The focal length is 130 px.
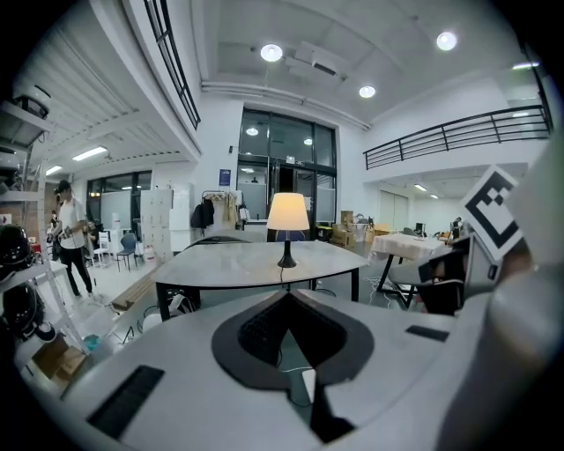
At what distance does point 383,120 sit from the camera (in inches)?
140.23

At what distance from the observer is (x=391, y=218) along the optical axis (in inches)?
178.92

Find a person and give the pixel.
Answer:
(70,239)

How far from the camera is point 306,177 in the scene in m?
4.406

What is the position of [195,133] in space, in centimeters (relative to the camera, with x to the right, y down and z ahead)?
(-208.3, -213.8, 242.6)

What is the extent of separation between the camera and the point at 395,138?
3296 mm

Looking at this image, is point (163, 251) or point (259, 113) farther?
point (259, 113)

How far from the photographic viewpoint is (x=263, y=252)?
35.38 inches

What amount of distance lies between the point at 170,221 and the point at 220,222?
4.124 feet

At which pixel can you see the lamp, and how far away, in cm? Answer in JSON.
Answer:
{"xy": [288, 214], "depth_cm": 59.3}

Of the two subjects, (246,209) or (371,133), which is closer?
(246,209)

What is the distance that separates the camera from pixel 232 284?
47.6 centimetres

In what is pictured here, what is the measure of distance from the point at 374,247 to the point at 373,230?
338.8 centimetres

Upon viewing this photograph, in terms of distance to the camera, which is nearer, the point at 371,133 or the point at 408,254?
the point at 408,254

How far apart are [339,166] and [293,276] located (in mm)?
4904

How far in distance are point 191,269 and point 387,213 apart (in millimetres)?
6144

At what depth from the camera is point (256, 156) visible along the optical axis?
3.754 meters

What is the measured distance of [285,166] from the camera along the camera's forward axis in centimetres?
408.5

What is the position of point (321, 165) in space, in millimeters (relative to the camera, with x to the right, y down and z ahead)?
(1319, -2144, 4487)
